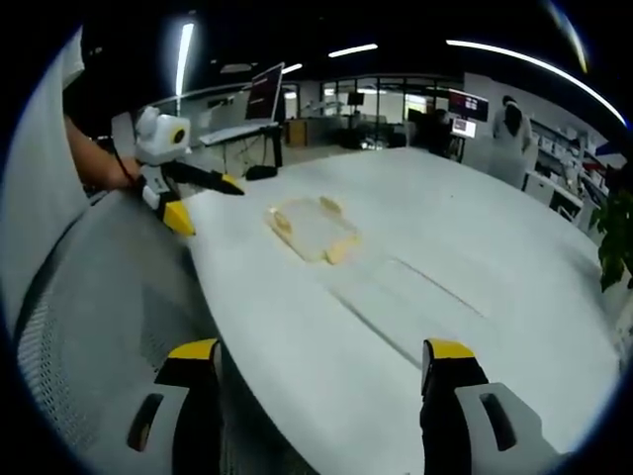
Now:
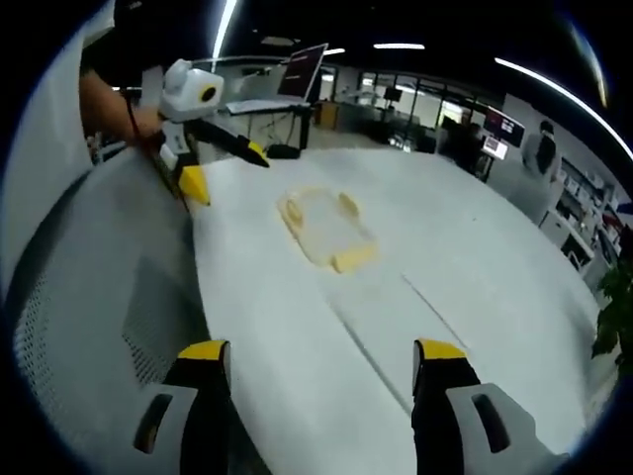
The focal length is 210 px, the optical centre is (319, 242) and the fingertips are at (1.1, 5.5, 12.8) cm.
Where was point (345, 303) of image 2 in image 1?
[343, 289]
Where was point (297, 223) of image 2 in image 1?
[286, 230]
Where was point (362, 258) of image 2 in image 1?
[351, 248]
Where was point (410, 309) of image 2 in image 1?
[408, 283]
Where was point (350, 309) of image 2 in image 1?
[348, 293]
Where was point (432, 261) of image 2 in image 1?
[420, 240]
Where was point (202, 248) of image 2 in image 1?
[201, 270]
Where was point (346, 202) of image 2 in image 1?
[327, 203]
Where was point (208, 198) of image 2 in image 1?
[192, 228]
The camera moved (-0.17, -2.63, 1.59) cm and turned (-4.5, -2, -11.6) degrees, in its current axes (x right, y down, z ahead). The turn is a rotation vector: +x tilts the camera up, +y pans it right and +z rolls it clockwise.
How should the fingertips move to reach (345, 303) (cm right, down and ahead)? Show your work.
Match in image 1: (343, 289)
Lens distortion: small
Without the rotation = (343, 289) rotated by (4.5, 2, 11.6) degrees = (342, 277)
Parallax in y = 277 − 303 = -26 px
Pixels from centre = 277 − 242 = 35 px
Depth = (focal length × move down − pixels from centre × move ahead) ÷ parallax = (210 × (-2.63) − 35 × 1.59) ÷ (-26) = (-552.3 − 55.65) ÷ (-26) = -607.95 ÷ (-26) = 23.4 cm
Right of the camera ≈ 3.0 cm
Down from the camera ≈ 7.0 cm
From the fingertips = (right, down, depth) − fingertips = (3.0, 7.0, 23.4) − (1.1, 5.5, 12.8) = (1.9, 1.5, 10.6) cm
Would the fingertips close on that exact spot? no
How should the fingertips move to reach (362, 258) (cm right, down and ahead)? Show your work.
Match in image 1: (351, 248)
Lens distortion: small
Without the rotation = (351, 248) rotated by (4.5, 2, 11.6) degrees = (358, 239)
Parallax in y = 239 − 258 = -19 px
Pixels from centre = 239 − 242 = -3 px
Depth = (focal length × move down − pixels from centre × move ahead) ÷ parallax = (210 × (-2.63) − (-3) × 1.59) ÷ (-19) = (-552.3 − (-4.77)) ÷ (-19) = -547.53 ÷ (-19) = 28.8 cm
Right of the camera = (x − centre x) × depth ÷ focal length = (362 − 319) × 28.8 ÷ 210 = 5.9 cm
Down from the camera = (y − centre y) × depth ÷ focal length = (258 − 242) × 28.8 ÷ 210 = 2.2 cm
From the fingertips = (right, down, depth) − fingertips = (5.9, 2.2, 28.8) − (1.1, 5.5, 12.8) = (4.8, -3.3, 16.0) cm
Would the fingertips close on that exact spot? no
